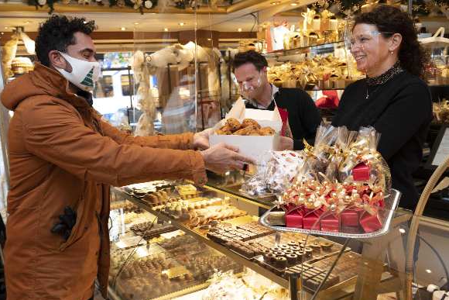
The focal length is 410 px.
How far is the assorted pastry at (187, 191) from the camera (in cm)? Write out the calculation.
Edge pixels: (175, 191), (198, 188)
Real size ~ 15.8 cm
Apparent size = sqrt((198 - 175)**2 + (191 - 188)**2) = 23 px
Depth = focal length * real size / apparent size = 410 * 15.8 / 23 = 281.7 cm
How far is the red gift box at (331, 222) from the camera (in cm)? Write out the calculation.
Edge pixels: (320, 223), (340, 223)
Real size ~ 5.5 cm
Apparent size = 340 - 320 = 20 px
Depth = focal length * real size / apparent size = 410 * 5.5 / 20 = 112.8 cm
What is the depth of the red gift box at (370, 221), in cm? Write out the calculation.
Edge pixels: (359, 222), (381, 222)
Real size ~ 6.0 cm
Apparent size = 381 - 359 = 22 px
Depth = focal length * real size / apparent size = 410 * 6.0 / 22 = 111.8 cm
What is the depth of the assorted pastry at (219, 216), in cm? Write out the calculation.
Edge pixels: (186, 224), (242, 210)
Real size ~ 32.9 cm
Apparent size = sqrt((242 - 186)**2 + (224 - 210)**2) = 58 px
Depth = focal length * real size / apparent size = 410 * 32.9 / 58 = 232.6 cm
